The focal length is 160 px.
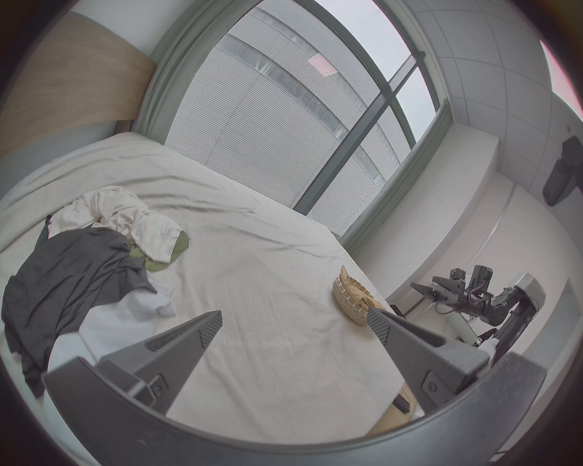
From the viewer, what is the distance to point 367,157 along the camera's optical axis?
4.773 ft

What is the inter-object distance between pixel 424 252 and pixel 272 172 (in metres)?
1.93

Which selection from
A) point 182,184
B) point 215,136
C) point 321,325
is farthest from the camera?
point 215,136

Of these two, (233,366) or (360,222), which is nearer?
(233,366)

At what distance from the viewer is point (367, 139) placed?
1.34 meters

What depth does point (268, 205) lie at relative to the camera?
1119 mm

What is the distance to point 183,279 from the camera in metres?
0.31

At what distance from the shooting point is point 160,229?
1.067 ft

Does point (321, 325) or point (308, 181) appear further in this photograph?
point (308, 181)

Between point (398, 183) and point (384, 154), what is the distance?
408 mm

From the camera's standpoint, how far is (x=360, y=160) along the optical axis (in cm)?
145.7

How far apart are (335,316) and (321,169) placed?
135.4 centimetres

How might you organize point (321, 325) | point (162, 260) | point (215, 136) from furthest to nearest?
point (215, 136)
point (321, 325)
point (162, 260)

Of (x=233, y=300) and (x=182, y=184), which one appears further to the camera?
(x=182, y=184)

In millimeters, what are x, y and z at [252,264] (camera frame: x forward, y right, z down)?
(505, -128, 102)

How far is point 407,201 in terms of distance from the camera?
5.842 feet

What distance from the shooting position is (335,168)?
1394 millimetres

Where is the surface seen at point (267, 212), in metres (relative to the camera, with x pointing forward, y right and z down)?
(0.977, -0.150, -0.132)

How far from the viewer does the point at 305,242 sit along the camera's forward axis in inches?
37.25

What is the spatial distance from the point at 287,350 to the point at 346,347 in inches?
9.11

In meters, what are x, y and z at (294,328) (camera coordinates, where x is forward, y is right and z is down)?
(0.395, 0.009, 0.263)

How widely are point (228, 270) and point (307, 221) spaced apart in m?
1.08

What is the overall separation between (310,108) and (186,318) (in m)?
1.53
